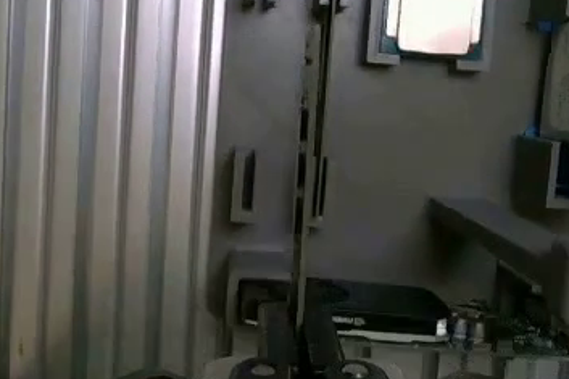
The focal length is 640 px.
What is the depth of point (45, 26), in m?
0.335
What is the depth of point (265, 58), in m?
0.333
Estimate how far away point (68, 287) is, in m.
0.345
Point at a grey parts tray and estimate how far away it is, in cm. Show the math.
Pixel: (411, 129)
Edge pixels: (219, 93), (534, 122)
Size in pixels = sqrt((534 - 219)^2 + (122 - 93)^2) = 316 px
Physical size ≈ 17.0 cm
Distance from the camera = focal length * physical size / size in pixels = 640 * 17.0 / 316 = 34.4 cm
